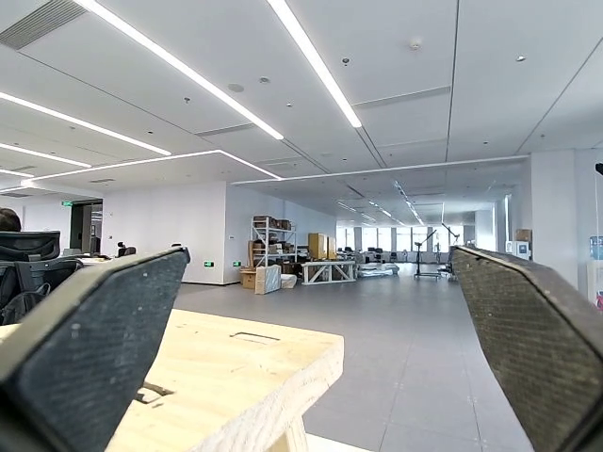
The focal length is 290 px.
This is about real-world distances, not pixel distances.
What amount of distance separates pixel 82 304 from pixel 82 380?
0.048 ft

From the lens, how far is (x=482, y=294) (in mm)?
80

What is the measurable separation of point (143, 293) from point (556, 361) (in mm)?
91

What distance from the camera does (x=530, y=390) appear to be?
0.200 feet

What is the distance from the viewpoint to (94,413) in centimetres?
5.8

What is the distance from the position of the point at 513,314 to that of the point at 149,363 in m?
0.092

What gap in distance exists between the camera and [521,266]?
0.218 ft

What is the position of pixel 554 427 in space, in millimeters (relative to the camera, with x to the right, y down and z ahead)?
(46, 36, 53)

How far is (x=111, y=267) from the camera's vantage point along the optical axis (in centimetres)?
6.4

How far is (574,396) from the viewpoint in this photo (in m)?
0.050

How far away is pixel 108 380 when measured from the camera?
0.061 metres

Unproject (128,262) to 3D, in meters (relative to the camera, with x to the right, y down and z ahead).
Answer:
(-0.044, 0.005, 0.069)

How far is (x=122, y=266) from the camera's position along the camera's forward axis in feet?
0.216

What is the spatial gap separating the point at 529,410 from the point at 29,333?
9.9 cm

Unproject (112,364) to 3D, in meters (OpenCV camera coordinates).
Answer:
(-0.043, 0.027, 0.062)

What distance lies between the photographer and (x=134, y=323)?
6.9 cm

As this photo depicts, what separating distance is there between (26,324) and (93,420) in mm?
23
